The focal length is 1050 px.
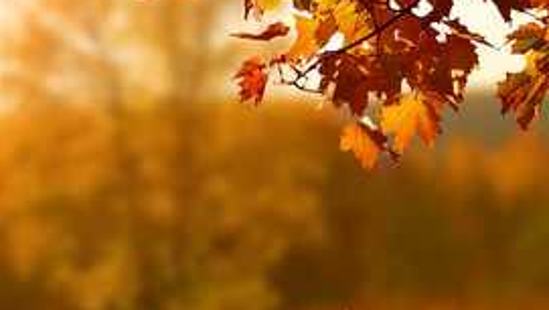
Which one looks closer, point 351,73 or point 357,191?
point 351,73

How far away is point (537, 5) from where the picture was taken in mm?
4582

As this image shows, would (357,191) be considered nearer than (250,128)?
No

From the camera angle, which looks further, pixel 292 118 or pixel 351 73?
pixel 292 118

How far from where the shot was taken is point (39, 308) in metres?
16.9

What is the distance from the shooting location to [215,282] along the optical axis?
15.3m

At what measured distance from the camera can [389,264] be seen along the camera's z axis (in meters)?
18.4

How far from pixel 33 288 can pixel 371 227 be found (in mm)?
5993

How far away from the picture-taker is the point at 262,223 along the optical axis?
15084 mm

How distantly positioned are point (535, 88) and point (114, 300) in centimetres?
1212

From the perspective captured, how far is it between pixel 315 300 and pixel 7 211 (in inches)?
221

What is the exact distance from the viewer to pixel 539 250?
1832 centimetres

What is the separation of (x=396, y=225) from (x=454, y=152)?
1.77m

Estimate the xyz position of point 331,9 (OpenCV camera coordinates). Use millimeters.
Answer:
(179, -471, 3448)

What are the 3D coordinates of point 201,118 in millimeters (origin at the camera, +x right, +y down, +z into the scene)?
(-1081, -540, 15496)

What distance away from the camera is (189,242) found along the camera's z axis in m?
15.3

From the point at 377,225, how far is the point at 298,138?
413 cm

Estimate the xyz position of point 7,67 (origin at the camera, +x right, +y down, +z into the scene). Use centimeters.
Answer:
(-383, -126, 1478)

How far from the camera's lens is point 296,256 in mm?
18035

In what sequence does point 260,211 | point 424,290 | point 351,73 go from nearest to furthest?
1. point 351,73
2. point 260,211
3. point 424,290

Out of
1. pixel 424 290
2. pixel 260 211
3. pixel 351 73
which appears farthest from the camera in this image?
pixel 424 290

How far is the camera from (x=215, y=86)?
15.5 meters

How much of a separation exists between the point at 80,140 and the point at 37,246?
162 centimetres
